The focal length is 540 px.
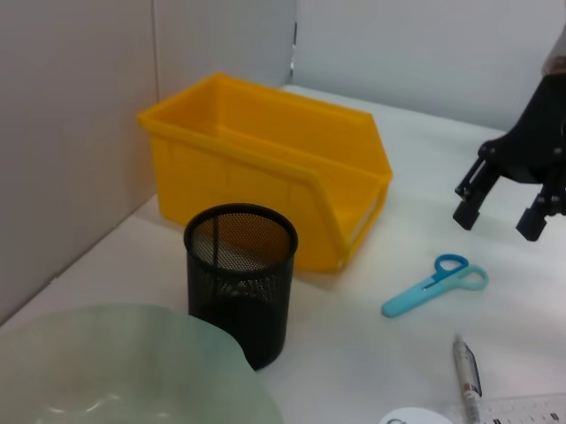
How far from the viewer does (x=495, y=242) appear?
58.5 centimetres

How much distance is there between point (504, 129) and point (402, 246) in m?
0.393

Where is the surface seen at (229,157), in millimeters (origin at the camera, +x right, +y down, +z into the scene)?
(-42, -50, 476)

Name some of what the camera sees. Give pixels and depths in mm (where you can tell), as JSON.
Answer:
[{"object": "blue scissors", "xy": [434, 285], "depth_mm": 507}, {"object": "yellow bin", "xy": [265, 177], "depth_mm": 470}, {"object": "black mesh pen holder", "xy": [240, 282]}]

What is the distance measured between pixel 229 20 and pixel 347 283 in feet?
1.164

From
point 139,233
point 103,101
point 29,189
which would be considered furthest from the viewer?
point 139,233

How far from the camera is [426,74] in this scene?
0.842 meters

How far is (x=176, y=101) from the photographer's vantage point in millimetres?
534

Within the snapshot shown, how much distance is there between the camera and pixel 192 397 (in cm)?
37.5

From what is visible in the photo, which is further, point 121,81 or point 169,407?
point 121,81

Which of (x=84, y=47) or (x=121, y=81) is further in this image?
(x=121, y=81)

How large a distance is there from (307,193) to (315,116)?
134 millimetres

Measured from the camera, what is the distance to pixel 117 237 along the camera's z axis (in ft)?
1.792

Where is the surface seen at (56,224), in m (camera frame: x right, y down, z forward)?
(-0.192, 0.009, 0.471)

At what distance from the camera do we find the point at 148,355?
38.2 centimetres

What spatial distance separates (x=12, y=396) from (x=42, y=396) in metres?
0.019

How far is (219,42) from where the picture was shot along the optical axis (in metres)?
0.650

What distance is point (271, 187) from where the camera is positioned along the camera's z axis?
0.473 meters
